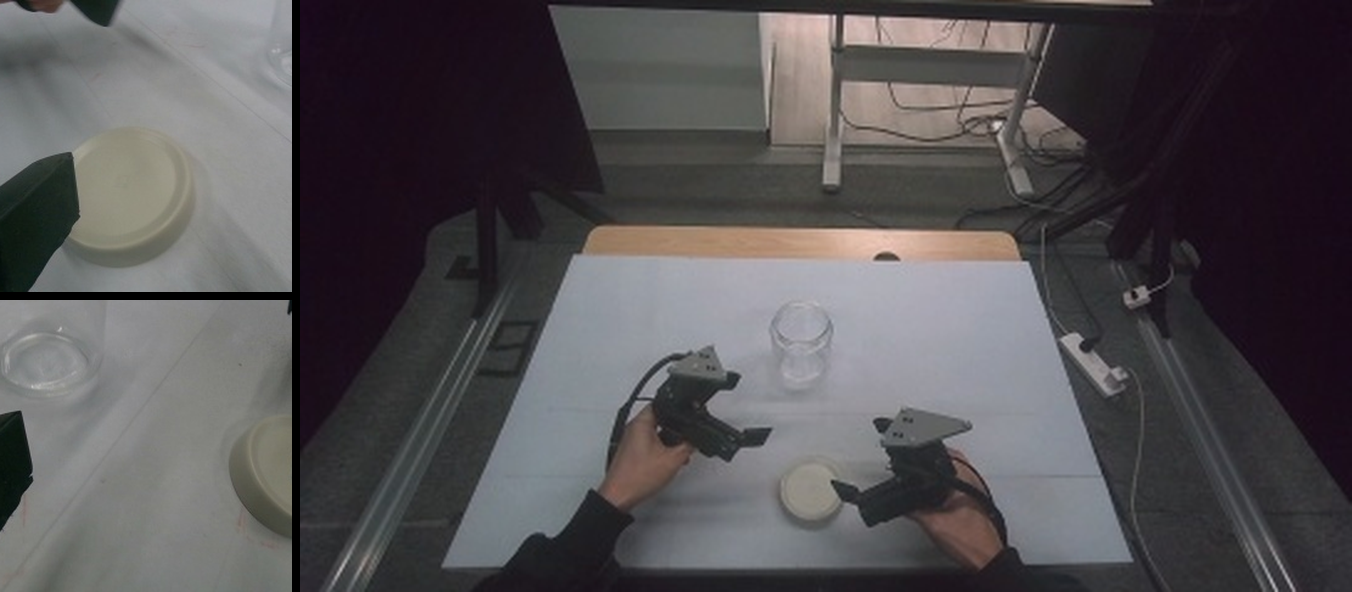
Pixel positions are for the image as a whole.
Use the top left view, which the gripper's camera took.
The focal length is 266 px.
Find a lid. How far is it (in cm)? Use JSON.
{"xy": [129, 195], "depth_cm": 14.6}
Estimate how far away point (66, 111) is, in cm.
21.7
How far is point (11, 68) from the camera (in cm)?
25.7
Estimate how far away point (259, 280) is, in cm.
13.3
